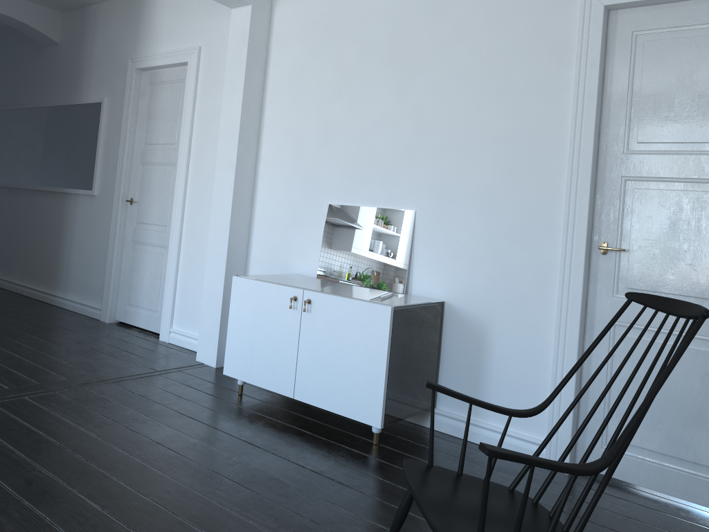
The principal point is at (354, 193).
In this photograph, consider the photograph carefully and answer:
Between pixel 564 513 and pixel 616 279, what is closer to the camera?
pixel 564 513

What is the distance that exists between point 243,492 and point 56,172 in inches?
194

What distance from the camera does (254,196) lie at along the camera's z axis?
15.0 ft

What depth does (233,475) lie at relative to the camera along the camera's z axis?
2.65 m

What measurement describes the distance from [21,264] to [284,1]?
443 cm

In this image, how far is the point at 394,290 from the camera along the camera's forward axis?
12.1ft

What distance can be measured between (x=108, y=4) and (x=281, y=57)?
2628 millimetres

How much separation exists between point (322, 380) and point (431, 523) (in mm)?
1778

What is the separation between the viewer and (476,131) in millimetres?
3499

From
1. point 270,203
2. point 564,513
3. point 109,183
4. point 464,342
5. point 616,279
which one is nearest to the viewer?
point 564,513

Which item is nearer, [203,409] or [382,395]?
[382,395]

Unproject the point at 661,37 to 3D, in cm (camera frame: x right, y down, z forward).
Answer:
(151, -76, 300)

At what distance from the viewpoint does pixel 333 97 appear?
4.18 m

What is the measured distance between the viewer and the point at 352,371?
3.20 m

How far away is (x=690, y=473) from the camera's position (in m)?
2.76

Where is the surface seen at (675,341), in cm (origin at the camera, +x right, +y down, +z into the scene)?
(93, 43, 177)

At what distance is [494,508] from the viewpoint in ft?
5.81

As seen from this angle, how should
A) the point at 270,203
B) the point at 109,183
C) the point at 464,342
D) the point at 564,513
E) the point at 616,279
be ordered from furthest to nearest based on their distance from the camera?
the point at 109,183 > the point at 270,203 > the point at 464,342 > the point at 616,279 > the point at 564,513

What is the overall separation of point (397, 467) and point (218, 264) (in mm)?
2107

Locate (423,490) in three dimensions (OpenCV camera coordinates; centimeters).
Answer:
(20, 86, 176)

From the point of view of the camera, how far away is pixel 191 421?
3.26 m

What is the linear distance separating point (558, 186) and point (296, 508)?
1.98 m

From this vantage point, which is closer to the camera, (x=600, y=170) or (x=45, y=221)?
(x=600, y=170)
